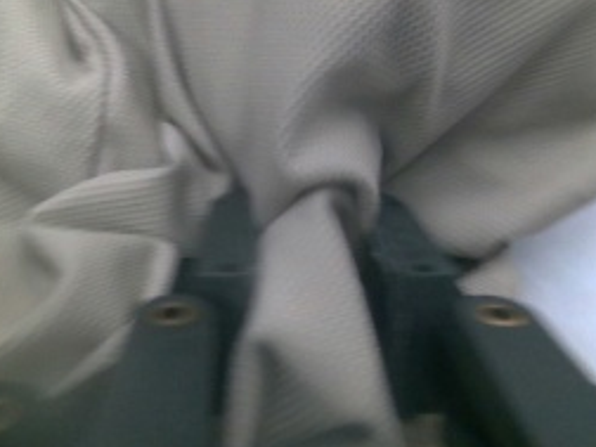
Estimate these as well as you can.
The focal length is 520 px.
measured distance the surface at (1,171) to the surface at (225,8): 0.06 m
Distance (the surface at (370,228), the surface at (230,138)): 0.03 m
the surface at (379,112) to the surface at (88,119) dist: 0.06 m
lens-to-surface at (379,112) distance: 0.09 m
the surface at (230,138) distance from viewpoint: 0.09 m
